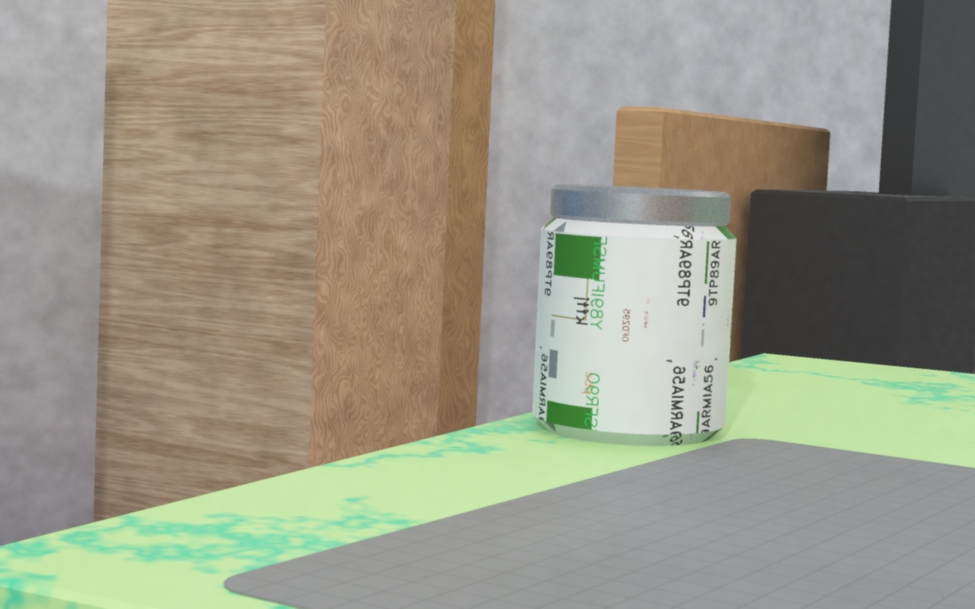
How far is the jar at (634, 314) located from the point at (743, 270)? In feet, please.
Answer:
Between the jar at (634, 314) and the point at (743, 270), the distance is 3.6ft.
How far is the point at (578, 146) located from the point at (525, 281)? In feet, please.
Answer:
Between the point at (578, 146) and the point at (525, 281), the distance is 0.9ft.
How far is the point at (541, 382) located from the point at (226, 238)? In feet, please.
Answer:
Between the point at (541, 382) and the point at (226, 238), the distance is 4.0ft.
